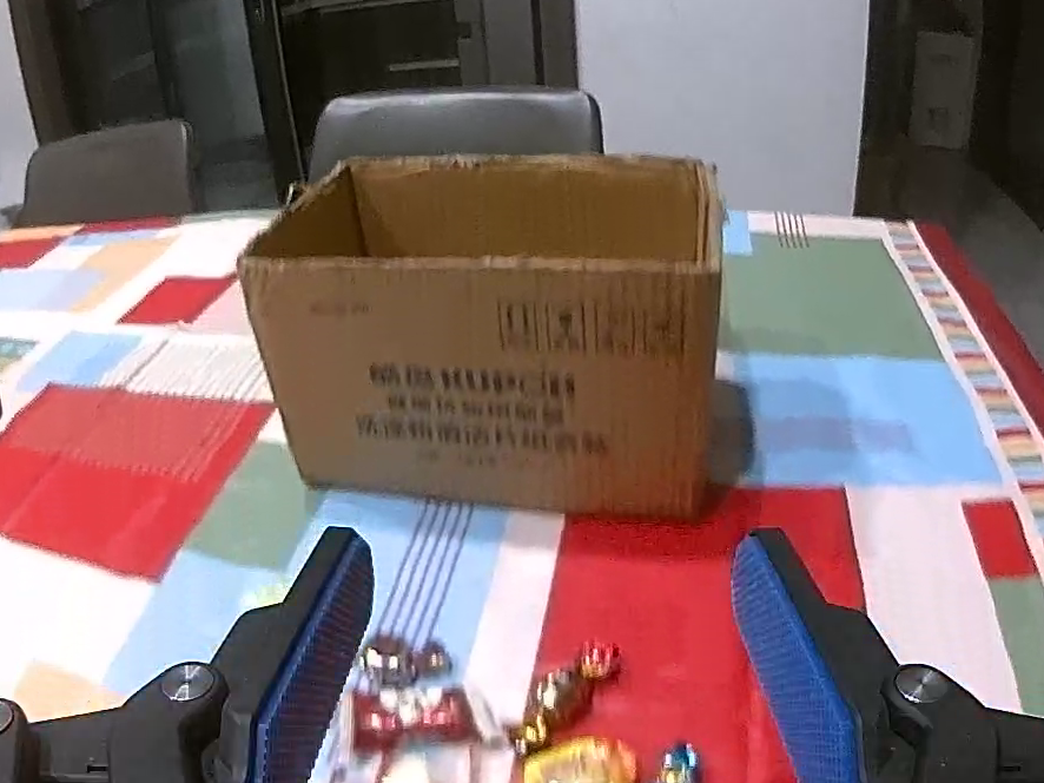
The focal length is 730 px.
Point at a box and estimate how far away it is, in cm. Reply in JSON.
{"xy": [499, 331], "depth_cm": 32.6}
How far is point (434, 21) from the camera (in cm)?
326.1
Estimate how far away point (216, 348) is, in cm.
56.4
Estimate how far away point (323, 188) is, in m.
0.425
